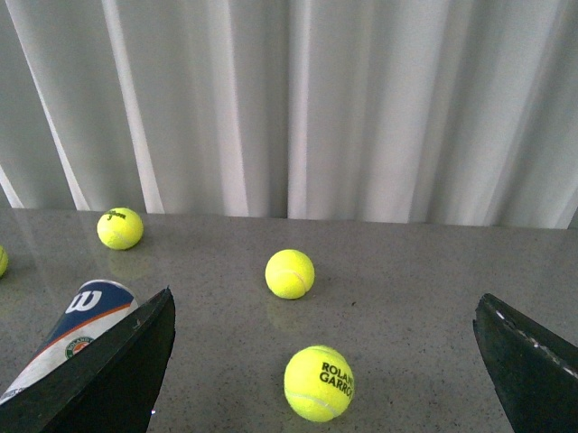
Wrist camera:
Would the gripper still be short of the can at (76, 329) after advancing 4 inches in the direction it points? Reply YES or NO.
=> YES
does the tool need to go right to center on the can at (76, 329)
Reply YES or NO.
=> NO
